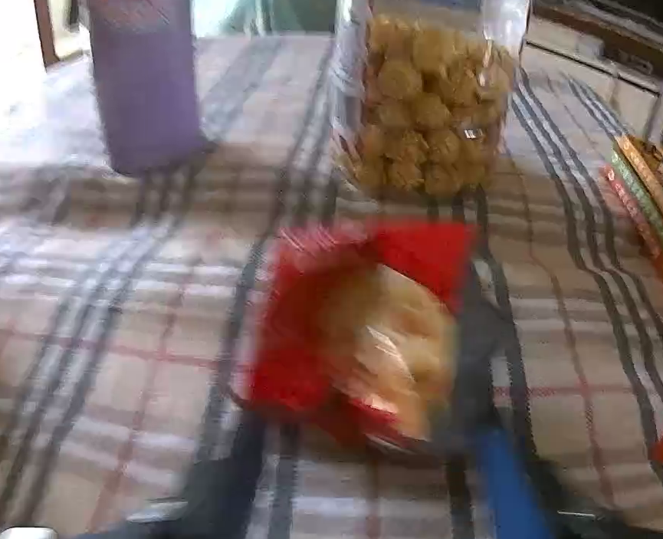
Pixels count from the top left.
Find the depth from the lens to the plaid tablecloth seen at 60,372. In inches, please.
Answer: 4.9 inches
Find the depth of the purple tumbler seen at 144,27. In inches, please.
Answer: 6.9 inches
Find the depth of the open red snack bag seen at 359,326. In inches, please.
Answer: 3.8 inches
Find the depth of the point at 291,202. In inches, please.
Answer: 7.5 inches
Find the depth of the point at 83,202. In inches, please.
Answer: 7.5 inches
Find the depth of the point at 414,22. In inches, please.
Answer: 6.0 inches
